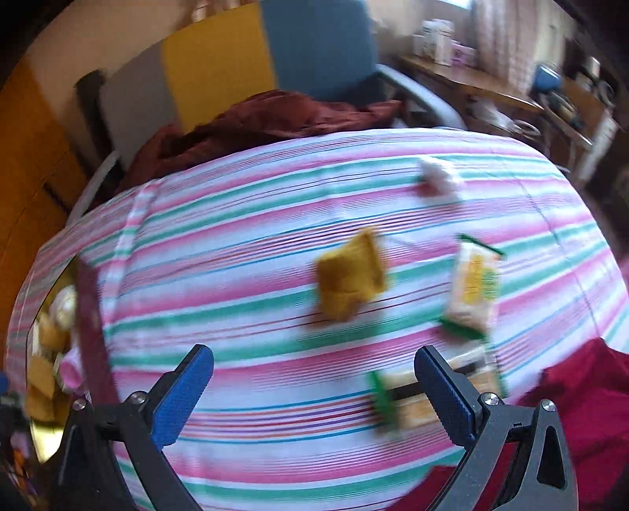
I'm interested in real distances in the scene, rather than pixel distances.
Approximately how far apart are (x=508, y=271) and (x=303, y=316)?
0.777 ft

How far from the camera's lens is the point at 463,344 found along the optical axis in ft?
0.606

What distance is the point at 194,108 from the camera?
66.2cm

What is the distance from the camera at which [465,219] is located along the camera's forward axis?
0.252 metres

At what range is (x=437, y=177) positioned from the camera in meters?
0.266

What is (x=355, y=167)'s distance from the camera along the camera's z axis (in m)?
0.317

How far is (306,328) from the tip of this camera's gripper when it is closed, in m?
0.088

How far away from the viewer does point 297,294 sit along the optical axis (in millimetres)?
234

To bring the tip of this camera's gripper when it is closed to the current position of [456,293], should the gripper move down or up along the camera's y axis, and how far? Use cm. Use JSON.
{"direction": "up", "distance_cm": 2.1}

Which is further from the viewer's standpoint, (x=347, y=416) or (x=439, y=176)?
(x=439, y=176)

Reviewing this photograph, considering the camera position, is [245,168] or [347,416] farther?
[245,168]

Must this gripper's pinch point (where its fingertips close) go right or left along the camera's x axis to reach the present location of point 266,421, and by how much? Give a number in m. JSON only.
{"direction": "left", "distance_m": 0.040}

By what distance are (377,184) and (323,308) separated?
0.192 meters

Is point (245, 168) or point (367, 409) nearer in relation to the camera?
point (367, 409)

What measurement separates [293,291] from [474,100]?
1040 mm

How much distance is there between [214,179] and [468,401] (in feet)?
1.335

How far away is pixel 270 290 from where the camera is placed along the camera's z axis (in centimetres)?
24.0

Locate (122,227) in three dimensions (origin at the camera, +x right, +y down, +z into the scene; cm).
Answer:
(-34.9, -8.9, 33.8)

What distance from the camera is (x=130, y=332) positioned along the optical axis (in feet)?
0.757

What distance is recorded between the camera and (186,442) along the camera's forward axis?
16.7cm

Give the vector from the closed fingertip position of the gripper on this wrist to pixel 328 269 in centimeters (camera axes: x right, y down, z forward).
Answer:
(1.0, -4.2, 5.8)

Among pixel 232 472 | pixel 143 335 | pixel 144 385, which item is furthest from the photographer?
pixel 143 335

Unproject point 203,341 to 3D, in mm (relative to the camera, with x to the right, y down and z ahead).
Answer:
(-110, 66, 220)

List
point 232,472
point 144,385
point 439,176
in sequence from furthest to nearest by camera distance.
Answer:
point 439,176, point 144,385, point 232,472

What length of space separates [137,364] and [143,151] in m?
0.542

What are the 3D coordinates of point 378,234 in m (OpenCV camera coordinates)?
(0.072, -0.046, 0.257)

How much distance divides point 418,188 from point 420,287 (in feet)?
0.484
